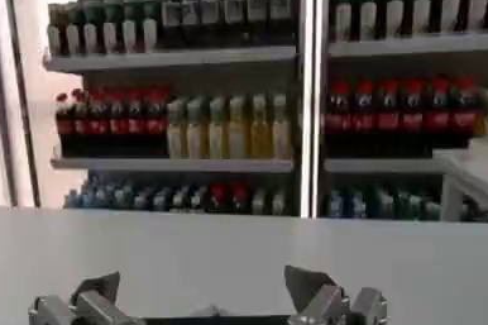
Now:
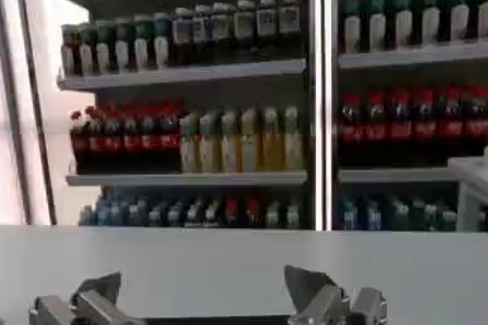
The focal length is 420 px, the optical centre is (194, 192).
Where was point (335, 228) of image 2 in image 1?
[320, 216]
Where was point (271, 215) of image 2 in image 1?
[257, 203]
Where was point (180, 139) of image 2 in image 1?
[167, 124]
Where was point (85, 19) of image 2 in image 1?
out of view
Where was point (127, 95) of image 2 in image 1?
[114, 78]
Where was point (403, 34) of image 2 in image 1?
[394, 24]
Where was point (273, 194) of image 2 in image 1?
[260, 181]
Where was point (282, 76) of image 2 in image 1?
[272, 63]
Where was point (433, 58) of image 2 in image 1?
[422, 49]
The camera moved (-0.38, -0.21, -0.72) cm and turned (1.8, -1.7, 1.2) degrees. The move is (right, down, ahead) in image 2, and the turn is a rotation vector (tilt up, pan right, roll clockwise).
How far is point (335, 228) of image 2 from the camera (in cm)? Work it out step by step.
Same point in image 1: (320, 216)
Lens distortion: small
Corrected for the turn = (320, 216) rotated by (-1.8, 1.7, -1.2) degrees = (335, 227)
Parallax in y = 227 - 228 = -1 px, too small to triangulate
Depth by eye ≈ 132.3 cm
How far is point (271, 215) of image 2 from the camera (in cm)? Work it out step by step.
Same point in image 1: (257, 203)
Lens distortion: small
Corrected for the turn = (257, 203) rotated by (-1.8, 1.7, -1.2) degrees = (270, 215)
Parallax in x = 270 - 271 = -1 px, too small to triangulate
Depth by eye ≈ 144.0 cm
